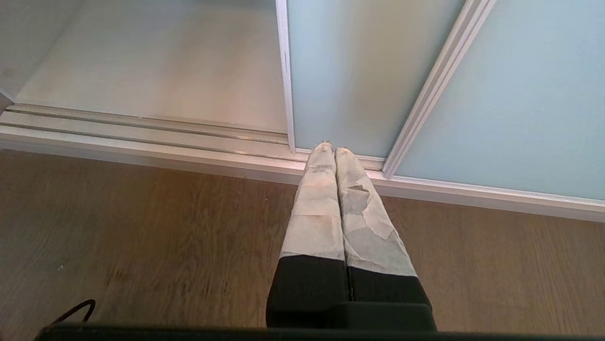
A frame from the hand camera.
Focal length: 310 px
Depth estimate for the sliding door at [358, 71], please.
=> About 471 mm.
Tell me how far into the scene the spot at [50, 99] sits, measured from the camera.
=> About 779 mm.
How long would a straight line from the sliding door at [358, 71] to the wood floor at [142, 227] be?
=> About 606 mm.
